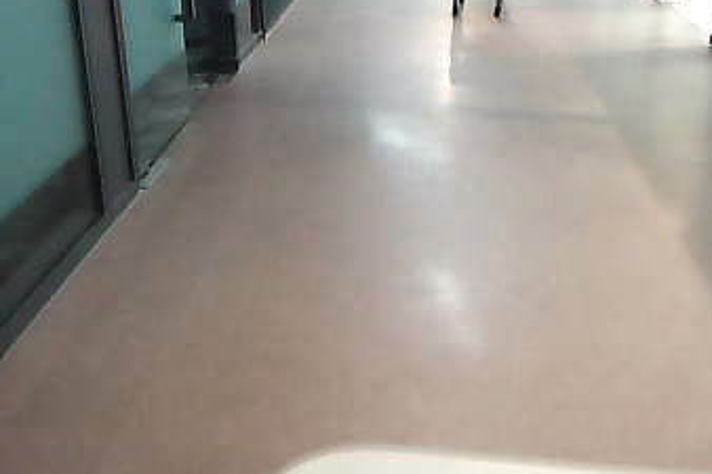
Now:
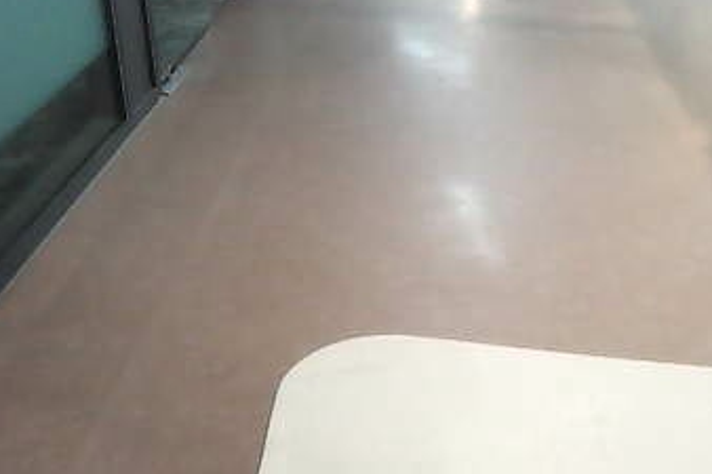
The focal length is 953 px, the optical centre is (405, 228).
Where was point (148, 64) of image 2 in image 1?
[127, 158]
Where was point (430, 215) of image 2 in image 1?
[408, 305]
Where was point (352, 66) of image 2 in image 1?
[329, 156]
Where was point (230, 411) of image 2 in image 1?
out of view
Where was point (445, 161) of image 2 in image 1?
[422, 249]
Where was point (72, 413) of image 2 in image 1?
out of view
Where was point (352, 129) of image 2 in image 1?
[330, 219]
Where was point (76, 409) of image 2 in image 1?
out of view
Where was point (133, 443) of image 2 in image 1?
out of view
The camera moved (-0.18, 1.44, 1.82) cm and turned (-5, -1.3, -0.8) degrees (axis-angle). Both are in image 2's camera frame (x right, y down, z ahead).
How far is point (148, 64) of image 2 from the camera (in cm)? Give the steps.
Same point in image 1: (127, 158)
Lens distortion: small
Corrected for the turn = (127, 158) rotated by (5, 1.3, 0.8) degrees = (149, 71)
Disparity in y = 71 − 64 = 7 px, too small to triangulate
Estimated depth ≈ 262.1 cm
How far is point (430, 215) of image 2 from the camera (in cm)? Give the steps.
Same point in image 1: (408, 305)
Lens distortion: small
Corrected for the turn = (408, 305) rotated by (5, 1.3, 0.8) degrees = (429, 222)
Disparity in y = 222 − 215 = 7 px, too small to triangulate
Estimated depth ≈ 215.2 cm
